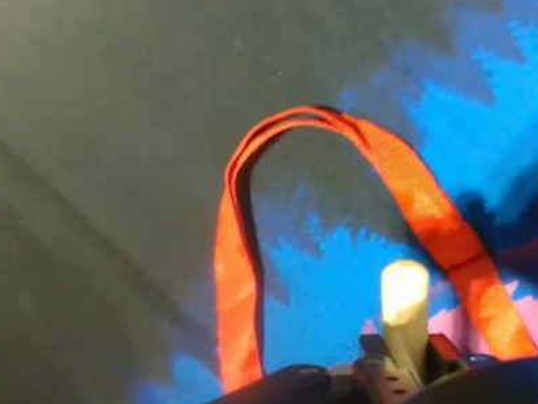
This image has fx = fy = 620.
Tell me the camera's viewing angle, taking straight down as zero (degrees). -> Roughly 24 deg.
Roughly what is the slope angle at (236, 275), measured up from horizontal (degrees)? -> Roughly 12 deg.
